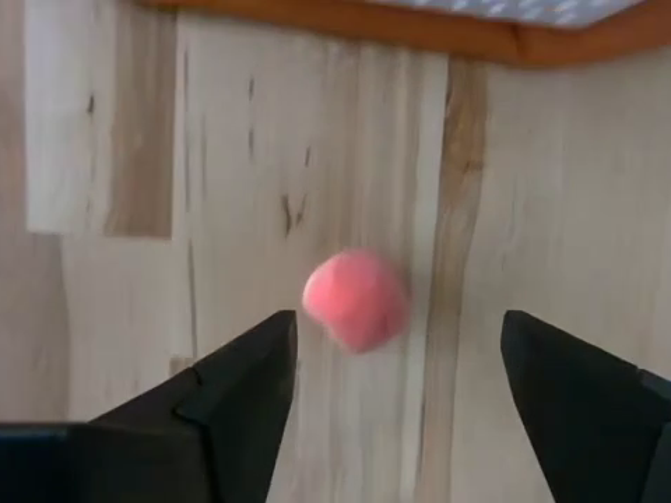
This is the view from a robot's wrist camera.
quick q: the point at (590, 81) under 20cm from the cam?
Yes.
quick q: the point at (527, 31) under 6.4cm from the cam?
No.
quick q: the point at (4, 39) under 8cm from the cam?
No.
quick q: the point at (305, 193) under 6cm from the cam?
No.
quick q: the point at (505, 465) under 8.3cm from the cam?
No.
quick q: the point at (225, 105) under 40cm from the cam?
Yes.
